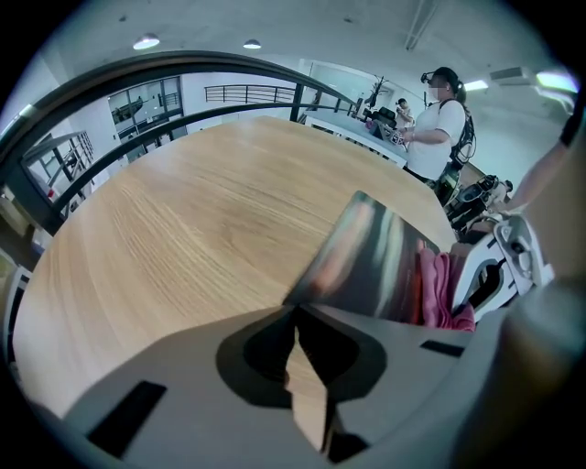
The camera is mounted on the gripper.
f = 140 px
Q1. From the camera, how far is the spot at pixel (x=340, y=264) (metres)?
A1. 0.138

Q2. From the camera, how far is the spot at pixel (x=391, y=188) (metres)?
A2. 0.277

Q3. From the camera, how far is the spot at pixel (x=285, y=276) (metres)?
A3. 0.122

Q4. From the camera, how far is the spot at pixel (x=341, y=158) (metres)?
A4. 0.316

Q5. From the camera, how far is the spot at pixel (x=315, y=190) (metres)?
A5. 0.207

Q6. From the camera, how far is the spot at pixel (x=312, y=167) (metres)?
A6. 0.251

